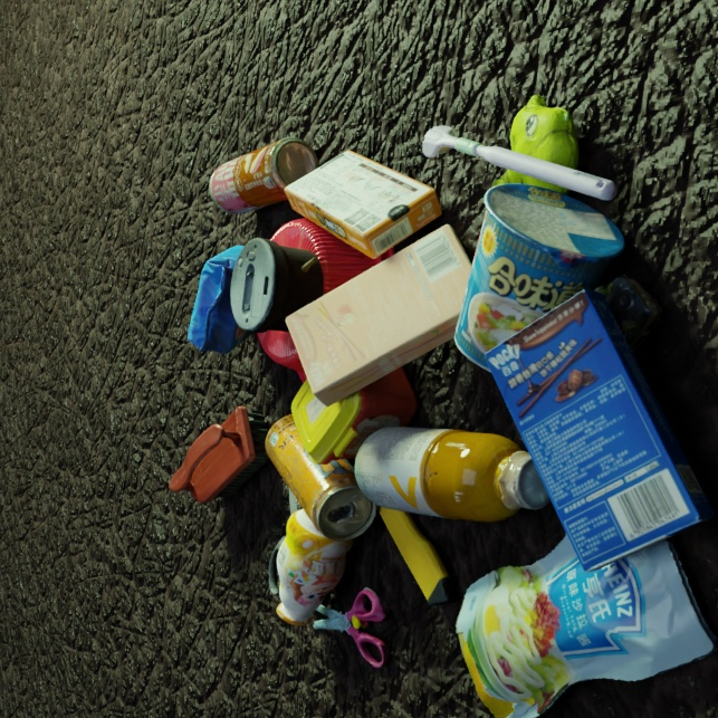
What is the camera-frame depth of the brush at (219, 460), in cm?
111.5
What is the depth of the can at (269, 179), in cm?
107.1
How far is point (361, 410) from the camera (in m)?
0.839
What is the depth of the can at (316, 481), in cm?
93.2
